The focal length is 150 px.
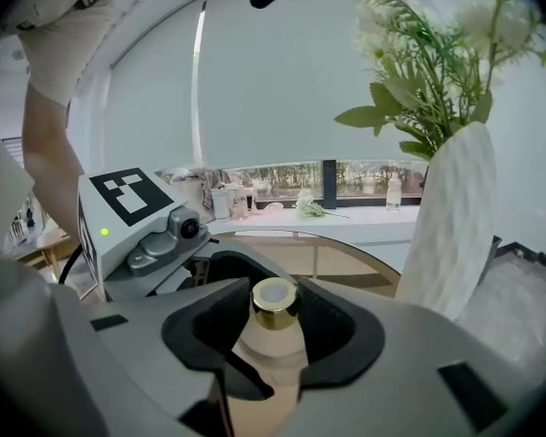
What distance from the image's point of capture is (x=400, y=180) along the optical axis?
1.990ft

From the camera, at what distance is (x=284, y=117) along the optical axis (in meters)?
0.675

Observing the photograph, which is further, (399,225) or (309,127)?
(309,127)

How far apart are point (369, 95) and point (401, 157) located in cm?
37.6

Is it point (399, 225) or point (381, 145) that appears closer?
point (399, 225)

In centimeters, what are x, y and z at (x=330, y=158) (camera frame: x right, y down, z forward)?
(29.5, -30.6, 68.8)

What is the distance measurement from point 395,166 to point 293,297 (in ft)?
3.764

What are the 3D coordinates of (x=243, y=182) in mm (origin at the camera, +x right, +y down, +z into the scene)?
(-224, -274, 1094)

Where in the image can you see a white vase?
[450, 221]

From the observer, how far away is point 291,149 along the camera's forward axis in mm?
721

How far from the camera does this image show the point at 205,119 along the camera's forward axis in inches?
30.35

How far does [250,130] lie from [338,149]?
19.42 inches

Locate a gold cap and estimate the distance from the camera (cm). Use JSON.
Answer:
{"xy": [274, 302], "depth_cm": 9.1}

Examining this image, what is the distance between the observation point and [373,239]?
0.556m

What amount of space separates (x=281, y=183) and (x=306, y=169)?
206 mm

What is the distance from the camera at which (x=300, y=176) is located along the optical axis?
3.186 ft

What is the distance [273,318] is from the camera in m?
0.091

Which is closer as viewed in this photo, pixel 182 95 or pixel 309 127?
pixel 309 127

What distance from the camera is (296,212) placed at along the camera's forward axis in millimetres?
741
